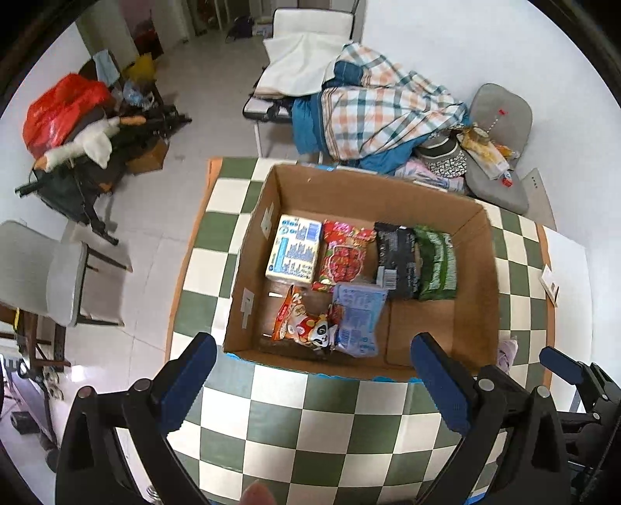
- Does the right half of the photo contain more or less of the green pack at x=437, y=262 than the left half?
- more
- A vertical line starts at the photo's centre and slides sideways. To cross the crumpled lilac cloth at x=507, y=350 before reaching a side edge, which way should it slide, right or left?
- right
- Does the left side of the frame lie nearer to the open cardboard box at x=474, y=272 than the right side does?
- no
